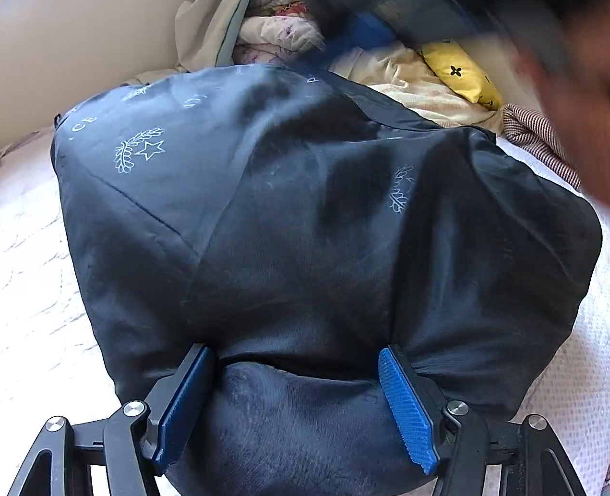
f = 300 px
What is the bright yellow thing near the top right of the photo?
A piece of yellow fabric with black marks

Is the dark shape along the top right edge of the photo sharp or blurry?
Blurry

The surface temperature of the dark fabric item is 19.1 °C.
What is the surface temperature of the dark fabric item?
The surface temperature of the dark fabric item is 19.1 °C.

In terms of distance from the camera, does the spot at pixel x=181, y=314 exceed the spot at pixel x=241, y=107?
no

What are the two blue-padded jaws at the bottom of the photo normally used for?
Gripping and picking up objects

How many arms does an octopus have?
An octopus has eight arms.

How far away from the viewer does the point seen at x=304, y=247 sit in centimeters? No need to be exact.
11 centimeters

Quick one: the dark navy garment seen at x=314, y=217 nearer the lens than the spot at pixel x=207, y=453?
no

